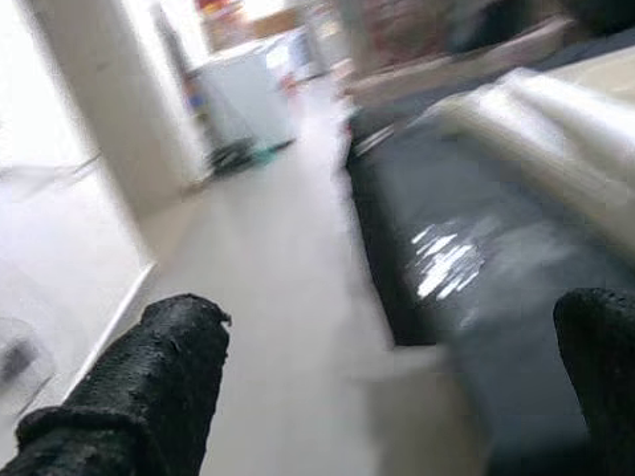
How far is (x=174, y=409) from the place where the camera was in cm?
7.5

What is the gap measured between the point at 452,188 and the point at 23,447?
48.5 cm

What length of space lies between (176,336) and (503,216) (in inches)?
15.15

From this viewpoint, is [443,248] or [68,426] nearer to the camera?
[68,426]

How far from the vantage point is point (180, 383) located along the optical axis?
0.078 metres

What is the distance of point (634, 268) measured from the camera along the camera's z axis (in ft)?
1.017

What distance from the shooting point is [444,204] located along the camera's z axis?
0.487m

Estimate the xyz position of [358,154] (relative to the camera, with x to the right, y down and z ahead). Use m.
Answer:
(0.069, -0.135, 0.897)

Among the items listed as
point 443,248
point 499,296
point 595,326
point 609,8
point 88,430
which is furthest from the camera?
point 609,8

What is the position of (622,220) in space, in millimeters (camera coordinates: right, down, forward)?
(199, -11, 342)

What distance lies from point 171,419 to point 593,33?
1181mm

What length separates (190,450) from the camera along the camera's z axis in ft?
0.259

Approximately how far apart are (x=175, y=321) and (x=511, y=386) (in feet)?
0.699

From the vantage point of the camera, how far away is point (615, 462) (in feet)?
0.253

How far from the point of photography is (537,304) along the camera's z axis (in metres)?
0.305

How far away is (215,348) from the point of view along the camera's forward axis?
94mm

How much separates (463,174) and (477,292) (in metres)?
0.230

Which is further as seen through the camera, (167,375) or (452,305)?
(452,305)

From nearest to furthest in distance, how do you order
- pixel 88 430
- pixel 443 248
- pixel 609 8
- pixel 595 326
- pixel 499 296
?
pixel 88 430 → pixel 595 326 → pixel 499 296 → pixel 443 248 → pixel 609 8

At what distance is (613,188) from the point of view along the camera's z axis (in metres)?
0.359

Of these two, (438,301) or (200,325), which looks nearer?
(200,325)

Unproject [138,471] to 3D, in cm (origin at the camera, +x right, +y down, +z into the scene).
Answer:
(-2.1, 2.8, 6.5)
